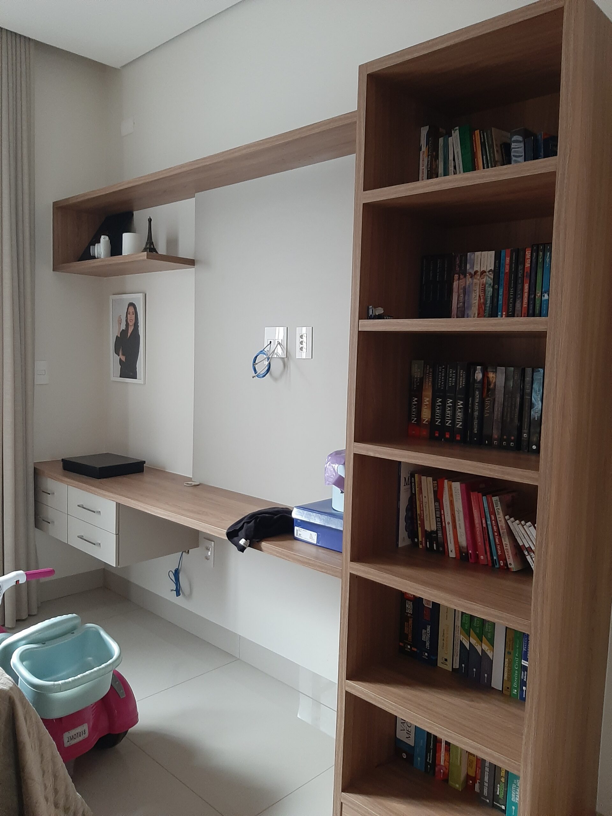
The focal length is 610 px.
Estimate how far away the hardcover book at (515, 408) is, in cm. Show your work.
Edges: (517, 367), (513, 450)
True size ≈ 22.8 cm
Size in pixels = √((517 − 513)² + (450 − 367)²) = 83 px
Distance from the camera = focal length × true size / size in pixels = 610 × 22.8 / 83 = 167.6 cm
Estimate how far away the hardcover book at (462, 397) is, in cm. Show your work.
Edges: (463, 361), (459, 442)
True size ≈ 23.5 cm
Size in pixels = √((463 − 459)² + (442 − 361)²) = 81 px
Distance from the camera = focal length × true size / size in pixels = 610 × 23.5 / 81 = 177.0 cm
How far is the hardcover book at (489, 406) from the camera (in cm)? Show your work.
Edges: (490, 366), (485, 445)
True size ≈ 22.2 cm
Size in pixels = √((490 − 485)² + (445 − 366)²) = 79 px
Distance from the camera = focal length × true size / size in pixels = 610 × 22.2 / 79 = 171.4 cm
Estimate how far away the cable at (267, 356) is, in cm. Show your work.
Edges: (271, 340), (256, 378)
True size ≈ 16.8 cm
Size in pixels = √((271 − 256)² + (378 − 340)²) = 41 px
Distance from the camera = focal length × true size / size in pixels = 610 × 16.8 / 41 = 250.0 cm
